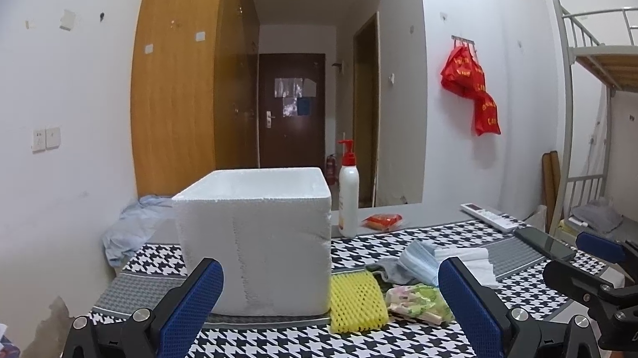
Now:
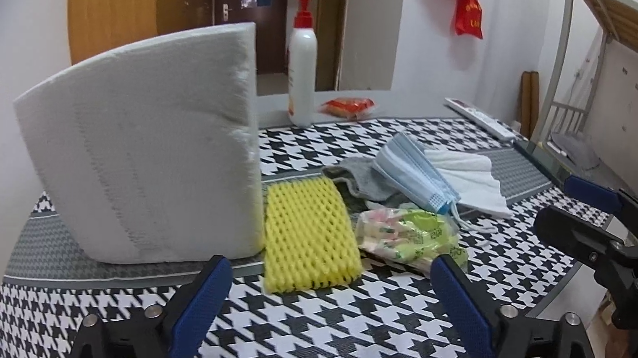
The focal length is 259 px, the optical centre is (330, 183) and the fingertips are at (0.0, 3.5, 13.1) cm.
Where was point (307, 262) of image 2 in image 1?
[356, 315]
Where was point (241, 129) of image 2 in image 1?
[327, 242]
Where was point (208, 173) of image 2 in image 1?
[307, 263]
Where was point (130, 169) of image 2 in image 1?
[261, 257]
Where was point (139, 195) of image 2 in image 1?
[262, 271]
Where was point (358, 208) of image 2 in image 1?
[388, 288]
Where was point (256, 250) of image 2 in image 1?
[326, 310]
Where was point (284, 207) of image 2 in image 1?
[341, 288]
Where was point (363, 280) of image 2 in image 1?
[389, 327]
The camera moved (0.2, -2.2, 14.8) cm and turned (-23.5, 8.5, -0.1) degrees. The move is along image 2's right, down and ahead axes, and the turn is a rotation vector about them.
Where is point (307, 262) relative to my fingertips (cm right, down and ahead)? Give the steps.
In image 1: (356, 315)
Lens distortion: too large to triangulate
Estimated depth ≈ 17.4 cm
Right of the camera ≈ -1.6 cm
Down from the camera ≈ 5.5 cm
Offset = (right, down, depth) - fingertips = (-1.6, 5.5, 17.4) - (0.0, 3.5, 13.1) = (-1.6, 2.0, 4.3) cm
Would the fingertips close on that exact spot? no
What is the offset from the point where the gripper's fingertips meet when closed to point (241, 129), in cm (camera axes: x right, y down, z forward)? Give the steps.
In image 1: (327, 242)
Lens distortion: too large to triangulate
Estimated depth ≈ 13.1 cm
Right of the camera ≈ -4.8 cm
Down from the camera ≈ -2.9 cm
Offset = (right, down, depth) - fingertips = (-4.8, -2.9, 13.1) - (0.0, 3.5, 13.1) = (-4.8, -6.4, 0.0) cm
Would the fingertips close on that exact spot? no
